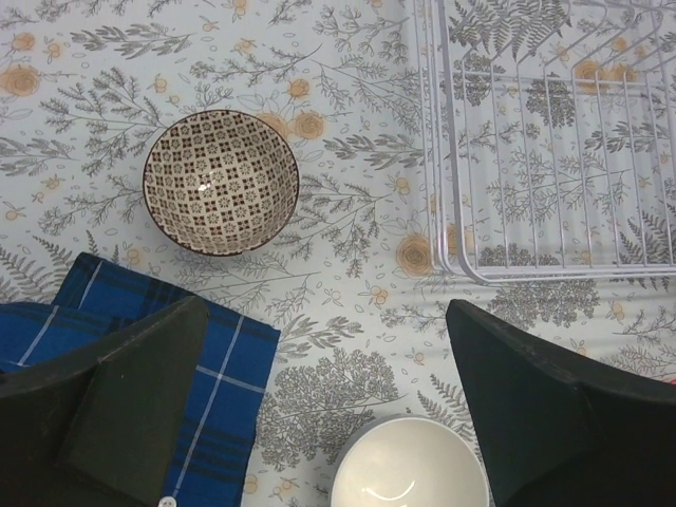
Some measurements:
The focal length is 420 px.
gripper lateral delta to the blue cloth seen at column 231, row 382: Left: 7.5 centimetres
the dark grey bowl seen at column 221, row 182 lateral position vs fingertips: Left: 9.6 centimetres
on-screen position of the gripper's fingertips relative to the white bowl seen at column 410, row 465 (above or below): Above
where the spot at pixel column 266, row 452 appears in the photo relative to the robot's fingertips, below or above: Below
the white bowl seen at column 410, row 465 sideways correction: Right: 7.2 centimetres
